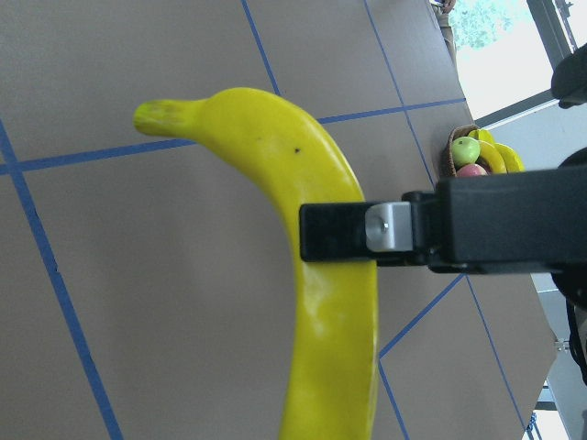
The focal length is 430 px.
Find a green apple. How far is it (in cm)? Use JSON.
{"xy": [465, 148], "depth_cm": 100.1}
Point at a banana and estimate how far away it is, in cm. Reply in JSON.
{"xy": [258, 132], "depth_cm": 21.6}
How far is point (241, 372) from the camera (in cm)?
50.3
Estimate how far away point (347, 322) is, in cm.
19.3
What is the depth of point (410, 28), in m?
1.092
